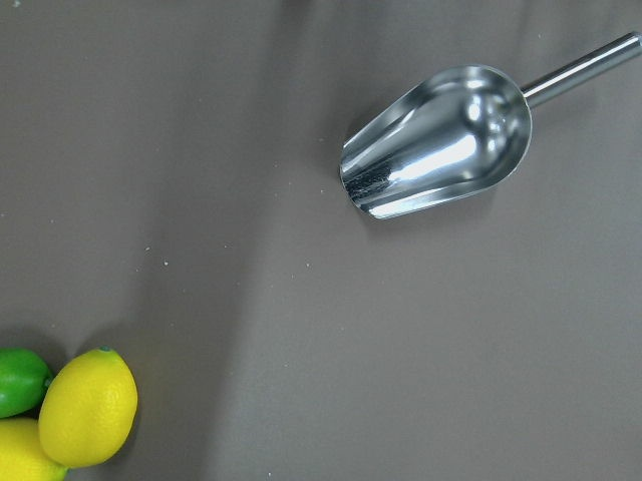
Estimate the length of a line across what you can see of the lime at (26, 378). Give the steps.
Actual size ≈ 4.7 cm
Endpoints: (26, 349), (26, 411)
Size in the image = 411 - 349 = 62 px
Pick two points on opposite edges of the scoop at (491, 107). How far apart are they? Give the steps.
Actual size ≈ 8.2 cm
Endpoints: (470, 65), (519, 163)
Size in the image = √((519 - 470)² + (163 - 65)²) = 110 px
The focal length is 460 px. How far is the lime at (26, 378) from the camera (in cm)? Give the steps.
Distance from the camera = focal length · actual size / size in the image = 460 · 4.7 / 62 = 34.9 cm
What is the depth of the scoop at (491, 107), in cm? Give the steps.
Distance from the camera = focal length · actual size / size in the image = 460 · 8.2 / 110 = 34.3 cm
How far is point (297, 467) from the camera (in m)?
0.394
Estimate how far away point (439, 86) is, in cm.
35.8
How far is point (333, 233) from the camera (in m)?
0.390
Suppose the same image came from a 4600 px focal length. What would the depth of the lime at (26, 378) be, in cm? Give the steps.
Distance from the camera = focal length · actual size / size in the image = 4600 · 4.7 / 62 = 348.7 cm
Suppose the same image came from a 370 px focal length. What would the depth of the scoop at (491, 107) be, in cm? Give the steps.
Distance from the camera = focal length · actual size / size in the image = 370 · 8.2 / 110 = 27.6 cm
